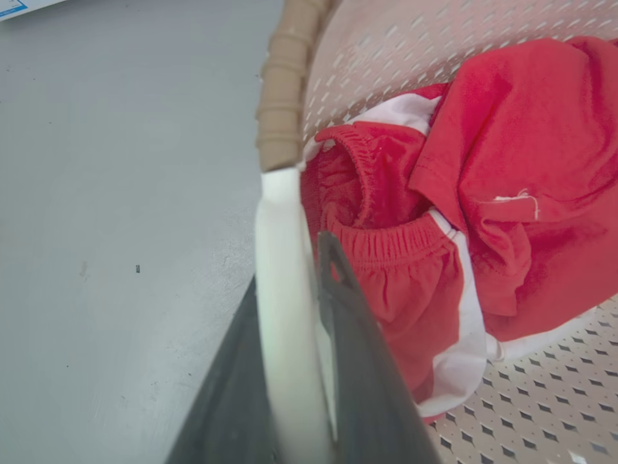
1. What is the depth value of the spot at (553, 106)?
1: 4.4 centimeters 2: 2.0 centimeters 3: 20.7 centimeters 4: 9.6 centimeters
3
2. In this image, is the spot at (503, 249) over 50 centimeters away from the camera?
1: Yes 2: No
2
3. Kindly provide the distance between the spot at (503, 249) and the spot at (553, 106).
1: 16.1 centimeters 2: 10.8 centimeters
2
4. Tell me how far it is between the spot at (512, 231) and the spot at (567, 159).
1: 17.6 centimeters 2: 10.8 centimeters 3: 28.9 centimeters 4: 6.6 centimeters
4
